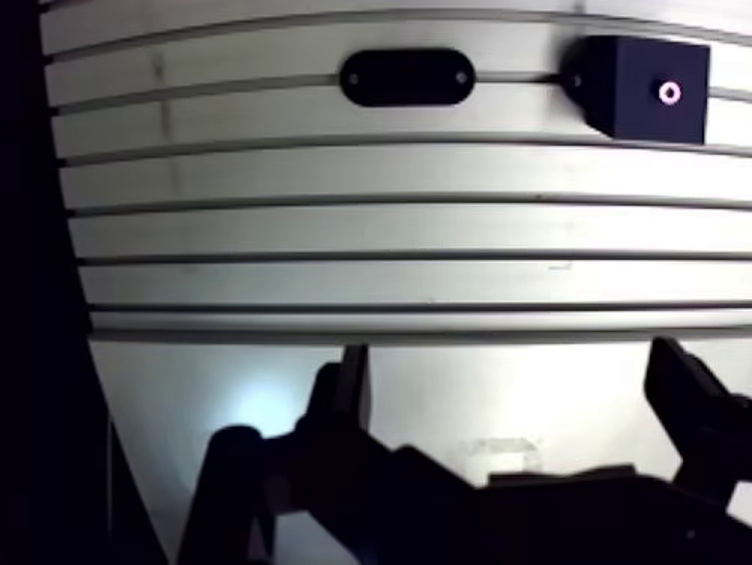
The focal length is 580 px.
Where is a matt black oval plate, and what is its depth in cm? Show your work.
Location: (391, 77)
Opposite edges: (339, 77), (475, 77)
Size in the image = 475 - 339 = 136 px
Actual size ≈ 10.3 cm
Depth = focal length * actual size / size in the image = 580 * 10.3 / 136 = 43.9 cm
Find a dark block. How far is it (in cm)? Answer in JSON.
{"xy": [632, 77], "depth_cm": 35.8}
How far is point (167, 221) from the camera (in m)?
0.484
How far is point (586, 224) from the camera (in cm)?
47.5
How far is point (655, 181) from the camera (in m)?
0.456
